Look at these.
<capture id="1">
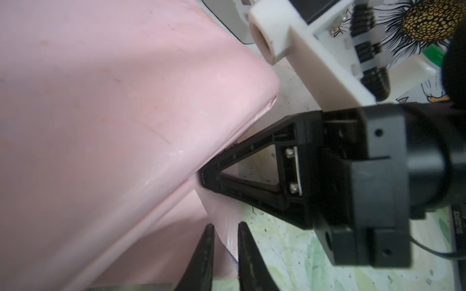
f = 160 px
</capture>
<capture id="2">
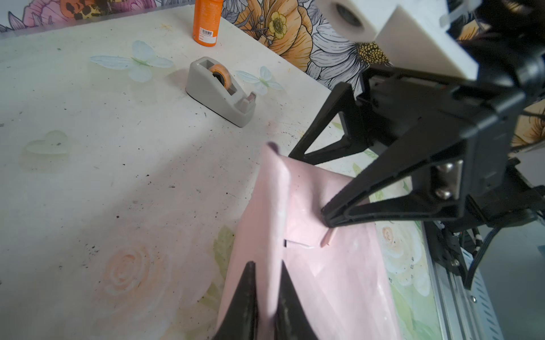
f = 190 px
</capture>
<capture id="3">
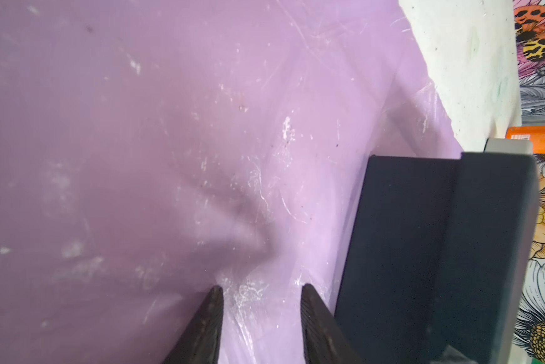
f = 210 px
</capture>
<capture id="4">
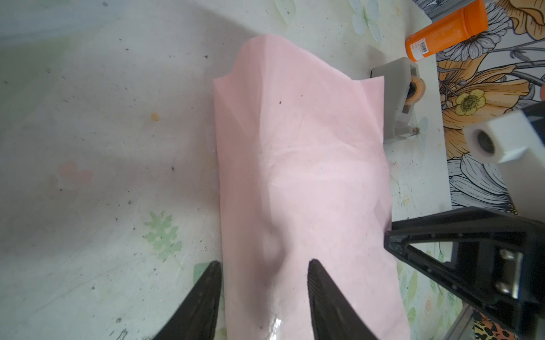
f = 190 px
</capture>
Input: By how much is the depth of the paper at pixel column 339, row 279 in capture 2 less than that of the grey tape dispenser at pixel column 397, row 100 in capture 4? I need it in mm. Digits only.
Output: 177
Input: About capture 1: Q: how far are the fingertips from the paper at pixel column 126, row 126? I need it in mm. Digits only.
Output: 76
